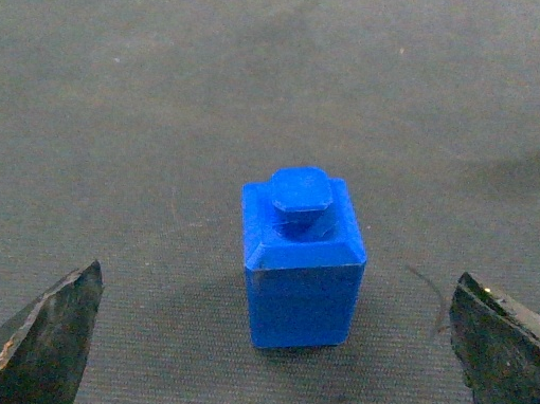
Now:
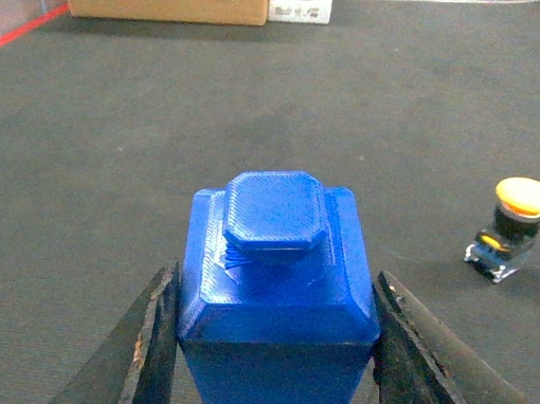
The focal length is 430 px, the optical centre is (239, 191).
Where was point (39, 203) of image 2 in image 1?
[27, 123]
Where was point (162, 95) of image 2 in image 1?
[162, 2]
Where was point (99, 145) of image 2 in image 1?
[92, 58]
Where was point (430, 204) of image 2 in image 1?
[491, 96]
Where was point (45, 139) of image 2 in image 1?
[31, 56]
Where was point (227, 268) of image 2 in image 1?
moved
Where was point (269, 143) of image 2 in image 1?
[290, 42]
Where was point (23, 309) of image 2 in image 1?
[13, 238]
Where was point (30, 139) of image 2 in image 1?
[15, 57]
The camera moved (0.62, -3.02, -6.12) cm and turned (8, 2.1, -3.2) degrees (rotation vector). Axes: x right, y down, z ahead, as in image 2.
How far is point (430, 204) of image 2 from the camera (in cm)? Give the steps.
Match in image 1: (491, 96)
Lens distortion: small
With the camera's turn undone = (491, 96) rotated by (-8, -2.1, 3.2) degrees = (469, 172)
Disparity in x = 469 - 430 = 39 px
Pixels from centre = 469 - 239 = 230 px
Depth = (focal length × move right - pixels from centre × move ahead) / disparity = (430 × 0.62 - 230 × (-6.12)) / 39 = (266.6 - (-1407.6)) / 39 = 1674.2 / 39 = 42.9 cm
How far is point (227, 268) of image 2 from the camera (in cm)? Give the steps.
Match in image 1: it moved, so can't triangulate
Depth by eye ≈ 9.1 cm
